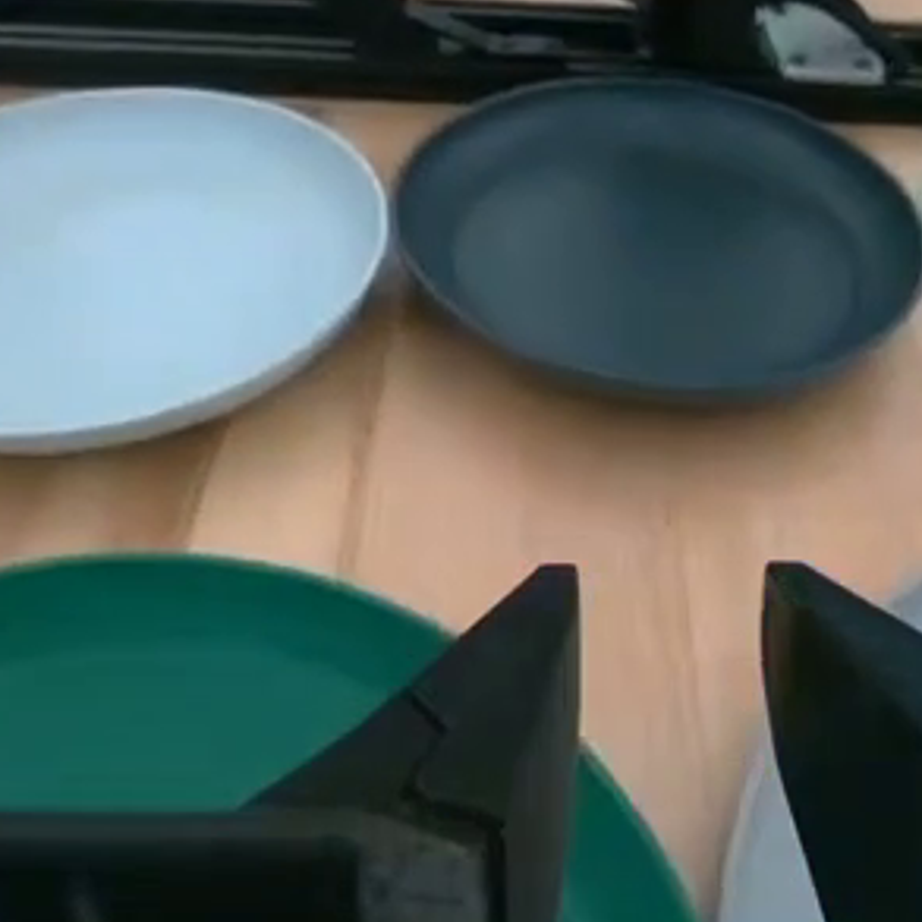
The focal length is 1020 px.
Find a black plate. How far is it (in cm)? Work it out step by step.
Position in the image: (659, 228)
Endpoints: (404, 173), (913, 300)
Size in the image = √((913 − 404)² + (300 − 173)²) = 525 px
True size ≈ 19.2 cm
Distance = focal length × true size / size in the image = 1020 × 19.2 / 525 = 37.3 cm
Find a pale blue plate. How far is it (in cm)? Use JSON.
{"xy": [77, 256], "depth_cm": 37.0}
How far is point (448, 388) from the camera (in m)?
0.34
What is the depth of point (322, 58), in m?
0.47
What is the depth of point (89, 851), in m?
0.04
